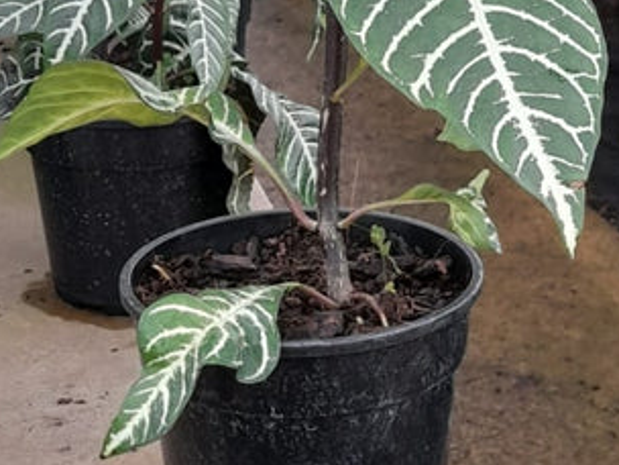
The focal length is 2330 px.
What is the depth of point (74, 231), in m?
1.28
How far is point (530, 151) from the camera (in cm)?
80.4
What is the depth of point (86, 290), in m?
1.30
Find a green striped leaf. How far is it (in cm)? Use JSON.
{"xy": [477, 27], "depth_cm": 82.9}
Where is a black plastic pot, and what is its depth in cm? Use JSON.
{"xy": [318, 453], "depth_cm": 94.8}
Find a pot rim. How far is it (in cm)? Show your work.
Position in the image: (322, 345)
Opposite edges: (127, 260), (477, 296)
Size in the image = sqrt((477 - 127)**2 + (296 - 260)**2) = 352 px
Real size ~ 14.2 cm
Depth = focal length * real size / size in the image = 2330 * 14.2 / 352 = 94.0 cm
